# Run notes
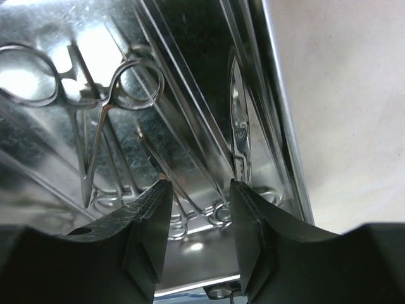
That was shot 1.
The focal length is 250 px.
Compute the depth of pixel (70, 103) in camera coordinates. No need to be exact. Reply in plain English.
Measured from the camera, pixel (70, 103) is 12 cm away.
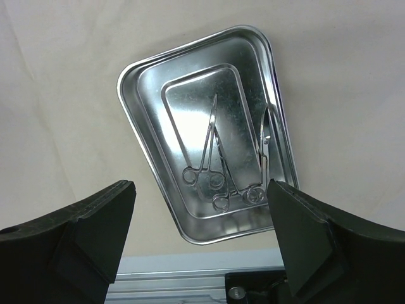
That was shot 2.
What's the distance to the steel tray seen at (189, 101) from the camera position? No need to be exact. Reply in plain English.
The range from the camera to the steel tray seen at (189, 101) is 30 cm.
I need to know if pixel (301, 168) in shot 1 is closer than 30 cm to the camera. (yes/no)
Yes
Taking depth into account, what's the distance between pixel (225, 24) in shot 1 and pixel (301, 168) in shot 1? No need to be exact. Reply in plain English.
The Euclidean distance from pixel (225, 24) in shot 1 to pixel (301, 168) in shot 1 measures 11 cm.
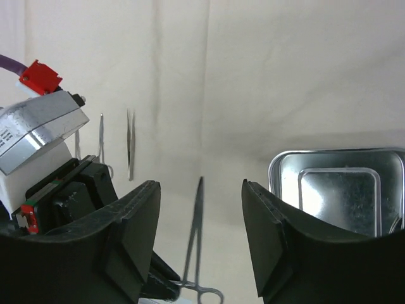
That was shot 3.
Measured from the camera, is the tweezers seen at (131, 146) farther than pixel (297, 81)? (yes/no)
Yes
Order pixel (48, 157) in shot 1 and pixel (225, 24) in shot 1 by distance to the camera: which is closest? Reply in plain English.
Weighing pixel (48, 157) in shot 1 against pixel (225, 24) in shot 1 for camera distance, the nearer is pixel (225, 24) in shot 1.
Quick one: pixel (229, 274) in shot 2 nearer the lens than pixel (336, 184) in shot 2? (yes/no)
No
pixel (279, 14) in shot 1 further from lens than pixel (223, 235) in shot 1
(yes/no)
No
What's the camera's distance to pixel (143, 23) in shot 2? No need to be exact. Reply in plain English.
Pixel (143, 23) in shot 2 has a depth from the camera of 26 cm.
